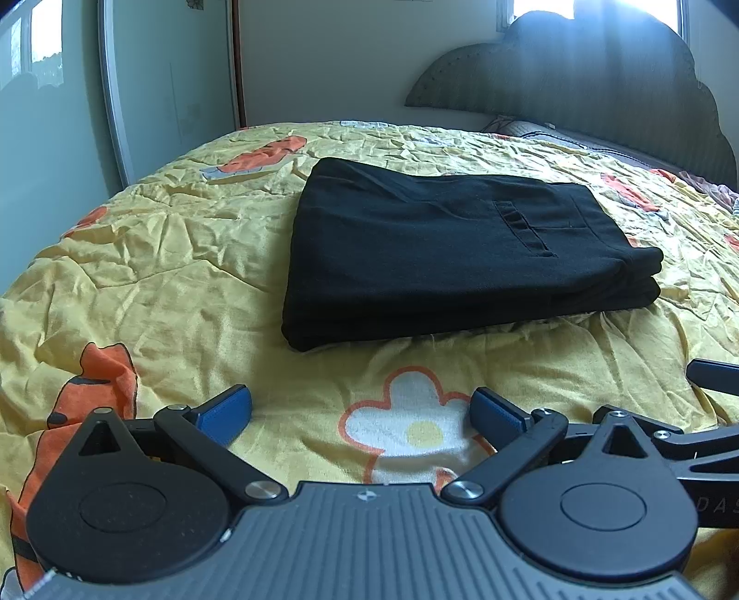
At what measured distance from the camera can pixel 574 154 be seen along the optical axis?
0.588m

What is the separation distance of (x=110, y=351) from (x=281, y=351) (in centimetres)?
10.4

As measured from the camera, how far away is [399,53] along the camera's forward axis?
111.1 cm

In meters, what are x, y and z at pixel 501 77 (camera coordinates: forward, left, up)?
(1.092, -0.552, 0.943)

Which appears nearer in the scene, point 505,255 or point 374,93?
point 505,255

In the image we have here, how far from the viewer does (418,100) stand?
1.221m

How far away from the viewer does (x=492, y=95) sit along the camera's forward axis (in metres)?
1.147

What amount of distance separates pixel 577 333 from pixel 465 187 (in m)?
0.161

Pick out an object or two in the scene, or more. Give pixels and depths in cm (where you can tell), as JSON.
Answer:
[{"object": "pillow", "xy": [531, 132], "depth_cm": 96.9}, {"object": "black pants", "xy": [444, 249], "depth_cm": 20.2}, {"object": "glass wardrobe door", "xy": [60, 116]}, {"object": "dark padded headboard", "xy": [601, 79], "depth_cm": 97.0}, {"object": "yellow bedspread", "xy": [162, 277], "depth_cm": 21.7}]

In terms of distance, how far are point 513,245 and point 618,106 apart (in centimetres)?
156.0

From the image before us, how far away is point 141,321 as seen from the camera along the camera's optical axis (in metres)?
0.179

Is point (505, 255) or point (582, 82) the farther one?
point (582, 82)

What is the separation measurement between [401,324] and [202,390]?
0.335 feet

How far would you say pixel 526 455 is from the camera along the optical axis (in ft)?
0.234

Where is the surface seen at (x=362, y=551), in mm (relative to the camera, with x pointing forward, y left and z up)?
(45, 1, -39)

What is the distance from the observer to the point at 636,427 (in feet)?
0.236

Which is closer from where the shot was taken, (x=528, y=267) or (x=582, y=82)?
(x=528, y=267)

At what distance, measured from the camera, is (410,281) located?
17.0 centimetres
